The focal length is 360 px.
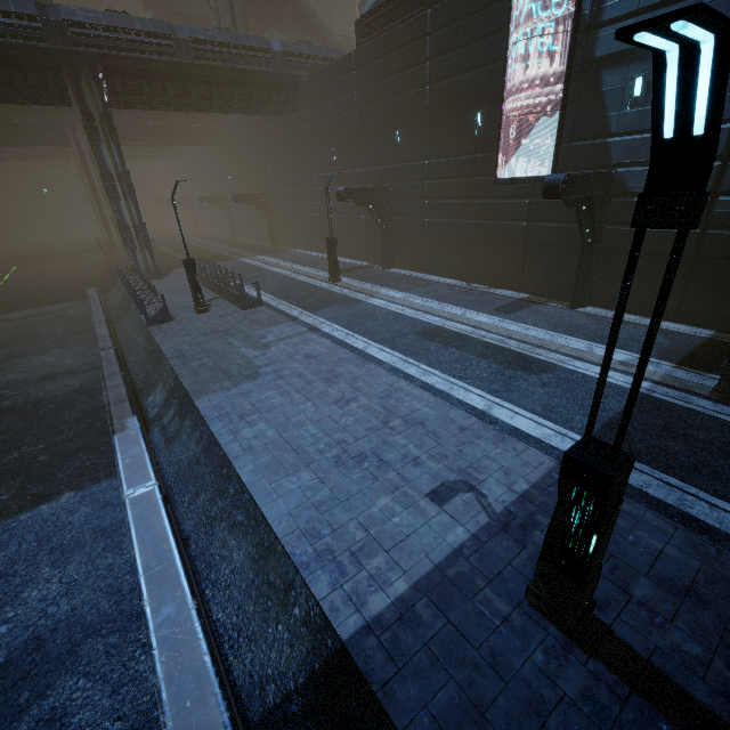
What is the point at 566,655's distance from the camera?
423 centimetres

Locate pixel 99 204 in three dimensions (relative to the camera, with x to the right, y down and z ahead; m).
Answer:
(-27.13, -16.40, 37.34)

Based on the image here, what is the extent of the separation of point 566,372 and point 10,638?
41.8 feet

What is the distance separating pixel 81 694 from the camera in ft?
16.7

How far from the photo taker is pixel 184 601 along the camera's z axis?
5.42 m

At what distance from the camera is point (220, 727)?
4121mm

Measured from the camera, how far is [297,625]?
518 cm

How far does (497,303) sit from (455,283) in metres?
4.04

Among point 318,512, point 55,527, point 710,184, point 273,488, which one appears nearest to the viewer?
point 318,512

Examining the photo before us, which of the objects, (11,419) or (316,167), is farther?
(316,167)

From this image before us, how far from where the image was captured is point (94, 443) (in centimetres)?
1038

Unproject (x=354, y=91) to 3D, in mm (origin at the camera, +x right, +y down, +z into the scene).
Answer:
(-649, -16372, 21875)

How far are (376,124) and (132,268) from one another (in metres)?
17.9

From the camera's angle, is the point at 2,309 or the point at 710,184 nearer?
the point at 710,184

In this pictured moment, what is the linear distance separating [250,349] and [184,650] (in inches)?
371

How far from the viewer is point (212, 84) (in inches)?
917

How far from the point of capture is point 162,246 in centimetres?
4206

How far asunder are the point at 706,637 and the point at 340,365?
30.0ft

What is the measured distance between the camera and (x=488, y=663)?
420 cm

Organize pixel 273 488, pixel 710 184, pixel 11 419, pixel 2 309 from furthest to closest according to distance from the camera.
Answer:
pixel 2 309 > pixel 11 419 > pixel 710 184 > pixel 273 488

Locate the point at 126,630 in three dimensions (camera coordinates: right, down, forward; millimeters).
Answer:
(-3803, 4220, 5809)

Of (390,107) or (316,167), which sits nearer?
(390,107)

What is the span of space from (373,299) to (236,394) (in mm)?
9411
